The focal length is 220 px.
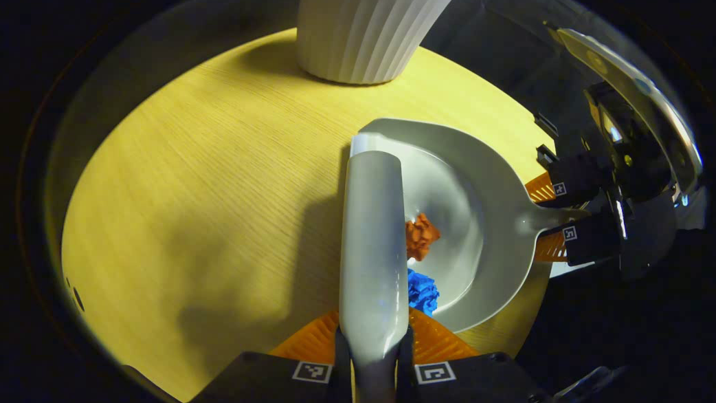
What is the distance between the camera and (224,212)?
7.31 inches

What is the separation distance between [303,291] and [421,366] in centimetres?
13.5

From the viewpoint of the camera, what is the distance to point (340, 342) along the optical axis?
8.8 cm

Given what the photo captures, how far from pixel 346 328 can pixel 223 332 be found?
0.146 metres

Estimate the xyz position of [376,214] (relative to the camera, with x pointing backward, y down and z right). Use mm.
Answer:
(-125, 8, 10)

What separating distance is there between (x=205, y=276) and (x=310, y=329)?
5.23 inches

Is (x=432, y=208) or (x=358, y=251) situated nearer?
(x=358, y=251)

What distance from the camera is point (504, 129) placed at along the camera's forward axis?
12.19 inches

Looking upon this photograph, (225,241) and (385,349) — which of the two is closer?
(385,349)

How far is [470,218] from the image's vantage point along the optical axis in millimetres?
219

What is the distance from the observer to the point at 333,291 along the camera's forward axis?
176mm

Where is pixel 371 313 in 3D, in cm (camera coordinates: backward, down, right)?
(-9.6, 6.3, 0.6)

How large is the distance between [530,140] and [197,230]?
55.1cm

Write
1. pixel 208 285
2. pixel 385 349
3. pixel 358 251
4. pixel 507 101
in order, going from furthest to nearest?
pixel 507 101 → pixel 208 285 → pixel 358 251 → pixel 385 349

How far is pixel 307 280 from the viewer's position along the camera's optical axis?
0.581ft

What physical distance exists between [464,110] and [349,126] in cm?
20.5

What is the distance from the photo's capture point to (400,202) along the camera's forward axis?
0.444 feet

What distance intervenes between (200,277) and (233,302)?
4.4 centimetres

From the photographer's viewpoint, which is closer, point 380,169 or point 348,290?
point 348,290

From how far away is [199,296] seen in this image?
5.95 inches

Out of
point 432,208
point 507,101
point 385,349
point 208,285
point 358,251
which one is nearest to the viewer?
point 385,349

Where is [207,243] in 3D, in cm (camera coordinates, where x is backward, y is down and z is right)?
(-17.2, 4.3, -14.5)

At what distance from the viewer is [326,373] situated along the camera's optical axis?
57 mm
